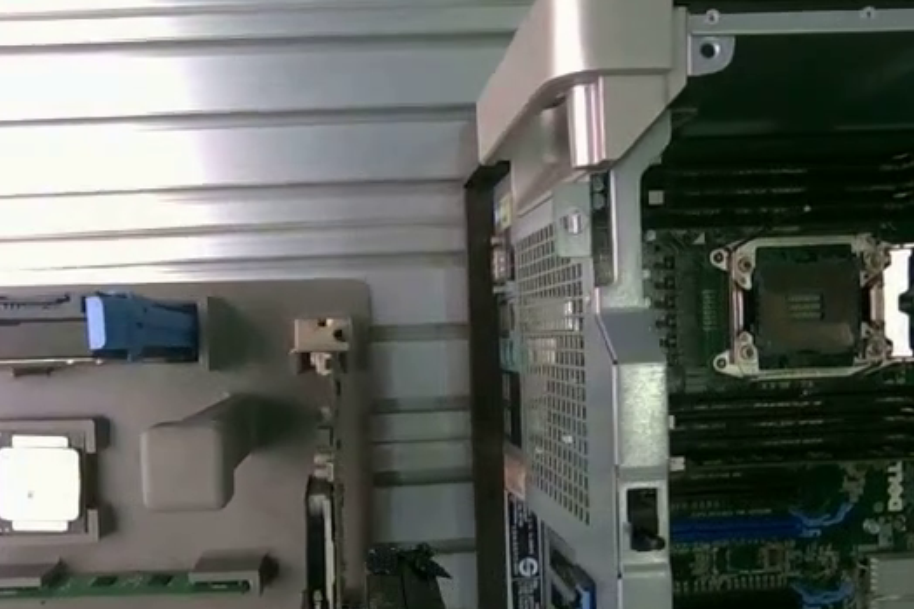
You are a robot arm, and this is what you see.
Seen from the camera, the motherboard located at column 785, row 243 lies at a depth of 36.2 cm.
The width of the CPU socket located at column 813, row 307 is 8.9 cm.
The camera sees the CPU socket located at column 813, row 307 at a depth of 36.3 cm.
